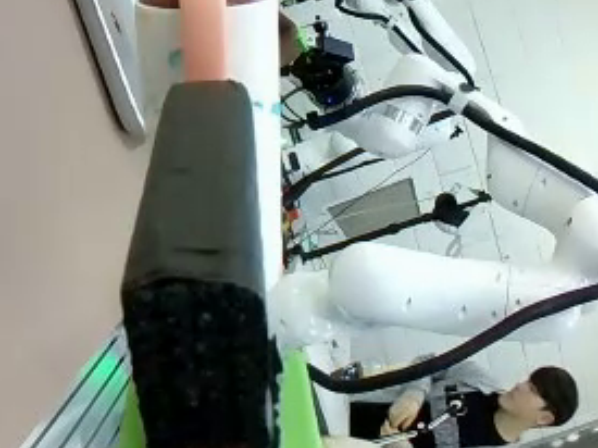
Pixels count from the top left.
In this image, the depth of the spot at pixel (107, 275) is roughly 71.4 cm.
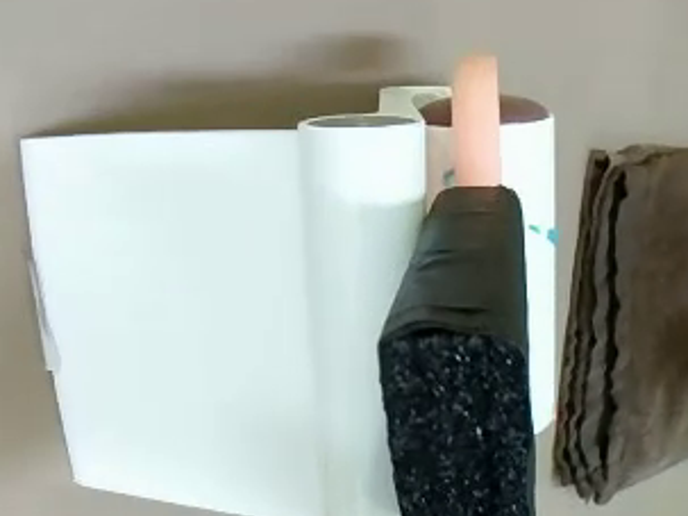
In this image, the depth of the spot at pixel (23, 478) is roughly 22.7 cm.
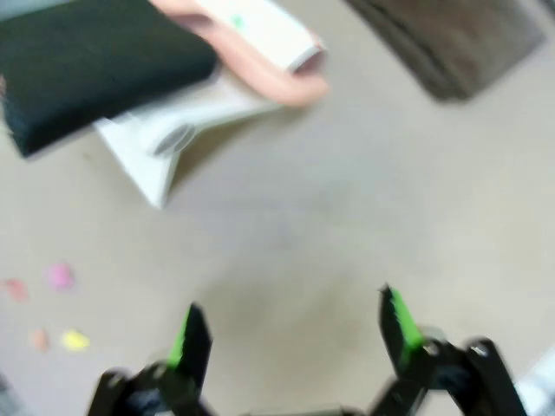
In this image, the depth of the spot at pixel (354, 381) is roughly 22.6 cm.
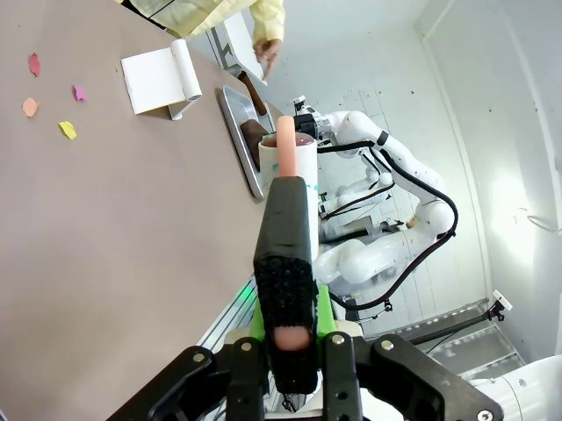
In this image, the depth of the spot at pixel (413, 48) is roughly 375.2 cm.
